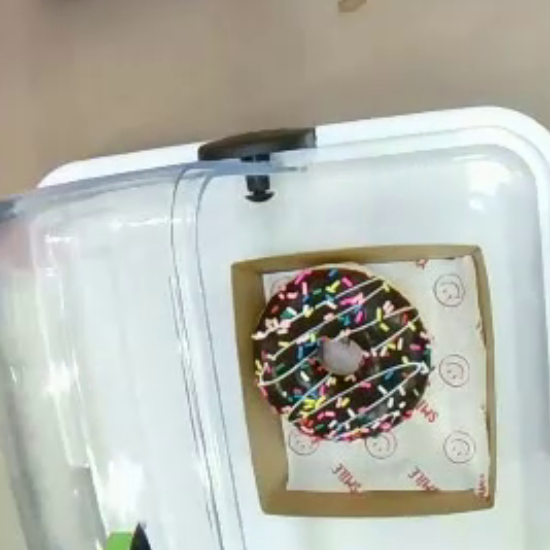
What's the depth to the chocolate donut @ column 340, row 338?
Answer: About 37.2 cm.
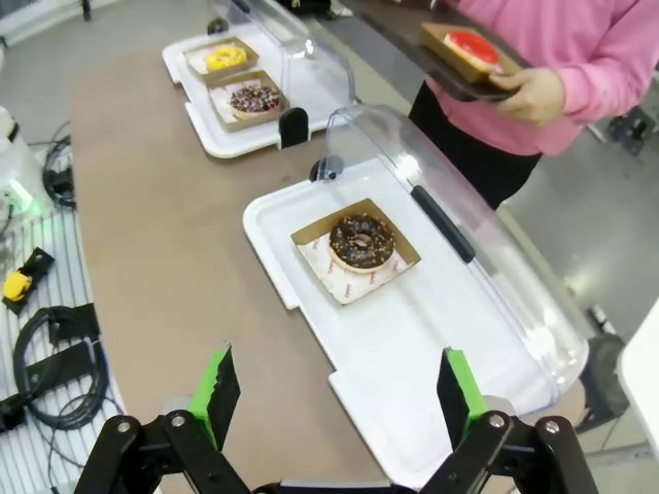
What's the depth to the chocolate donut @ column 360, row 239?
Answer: About 52.9 cm.
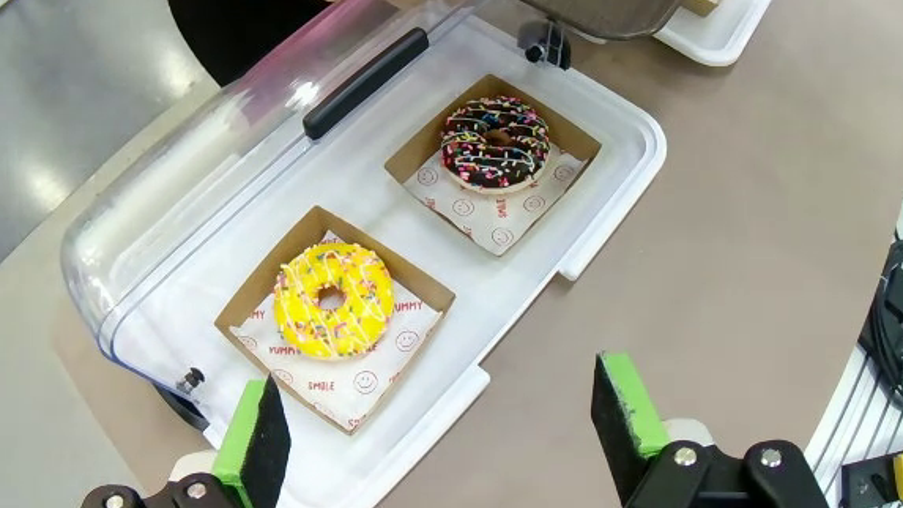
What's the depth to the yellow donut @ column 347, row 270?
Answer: About 42.9 cm.
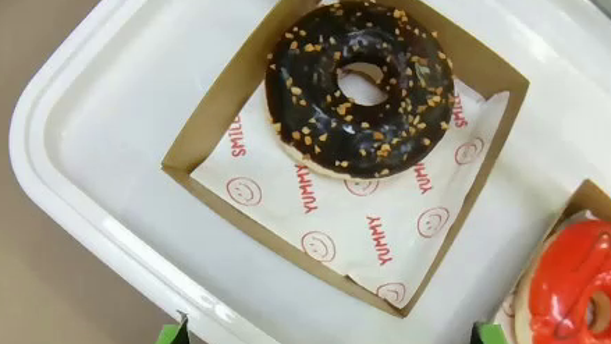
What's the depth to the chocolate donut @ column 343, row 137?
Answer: About 22.0 cm.
